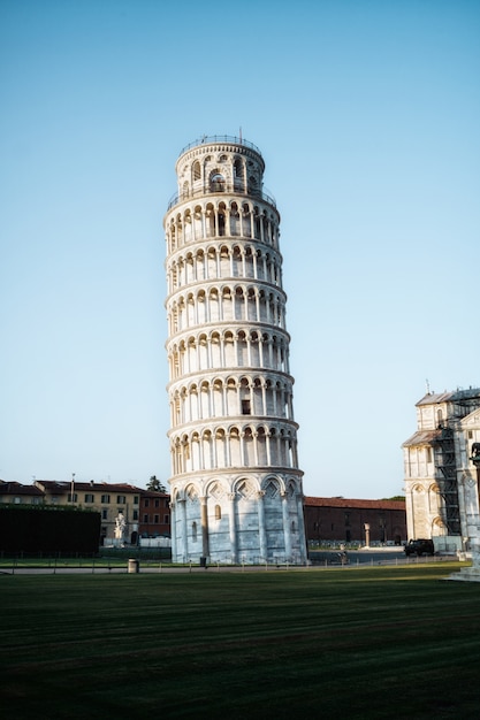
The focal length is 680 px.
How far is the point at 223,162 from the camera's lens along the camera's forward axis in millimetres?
68688

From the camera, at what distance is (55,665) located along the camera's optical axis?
28.1 feet

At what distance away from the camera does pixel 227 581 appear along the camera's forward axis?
29266 millimetres

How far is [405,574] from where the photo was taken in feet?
110

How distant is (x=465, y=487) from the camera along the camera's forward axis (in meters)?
78.5

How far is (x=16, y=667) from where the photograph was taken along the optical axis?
8.39m

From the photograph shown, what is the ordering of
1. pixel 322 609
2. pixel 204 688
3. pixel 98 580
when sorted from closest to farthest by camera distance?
pixel 204 688
pixel 322 609
pixel 98 580

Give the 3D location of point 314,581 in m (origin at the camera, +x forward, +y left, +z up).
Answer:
(28.27, -3.11, -9.22)

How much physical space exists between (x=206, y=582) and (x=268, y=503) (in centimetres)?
3166

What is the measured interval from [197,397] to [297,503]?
13.4 meters

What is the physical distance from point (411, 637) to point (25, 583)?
1923 centimetres

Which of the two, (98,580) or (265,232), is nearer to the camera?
(98,580)

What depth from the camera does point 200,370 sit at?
6169 cm

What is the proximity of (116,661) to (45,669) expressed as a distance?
0.95 m

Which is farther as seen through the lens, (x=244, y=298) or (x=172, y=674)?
(x=244, y=298)

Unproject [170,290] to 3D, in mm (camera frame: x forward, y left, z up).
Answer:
(67688, 6880, 6938)

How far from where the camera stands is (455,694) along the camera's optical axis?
7137 mm

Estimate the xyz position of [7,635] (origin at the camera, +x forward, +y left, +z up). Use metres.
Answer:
(11.03, 3.78, -4.48)

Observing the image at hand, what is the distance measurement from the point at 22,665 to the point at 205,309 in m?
55.3

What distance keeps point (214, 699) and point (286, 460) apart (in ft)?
182

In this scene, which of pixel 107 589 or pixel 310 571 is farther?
pixel 310 571

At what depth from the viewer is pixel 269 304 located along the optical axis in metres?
64.9

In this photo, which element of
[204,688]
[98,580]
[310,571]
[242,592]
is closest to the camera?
[204,688]
